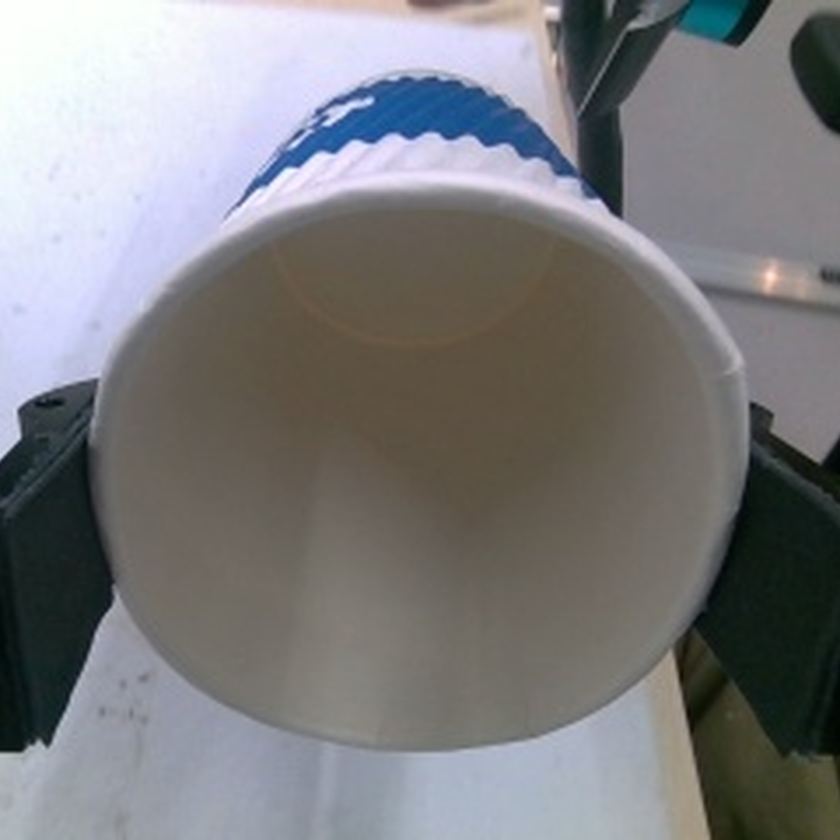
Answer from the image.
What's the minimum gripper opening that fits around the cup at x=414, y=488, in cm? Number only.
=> 7
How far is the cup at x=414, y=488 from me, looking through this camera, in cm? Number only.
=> 13
